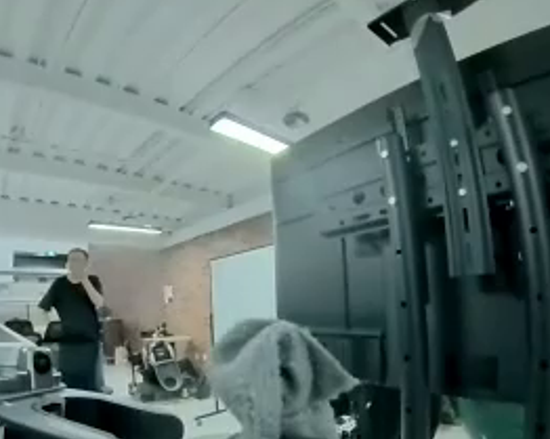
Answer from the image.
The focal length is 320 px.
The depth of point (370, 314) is 2 feet.
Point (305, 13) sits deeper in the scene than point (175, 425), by 5 feet.
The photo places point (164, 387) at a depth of 12 feet.
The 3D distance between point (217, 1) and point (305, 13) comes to 2 feet.
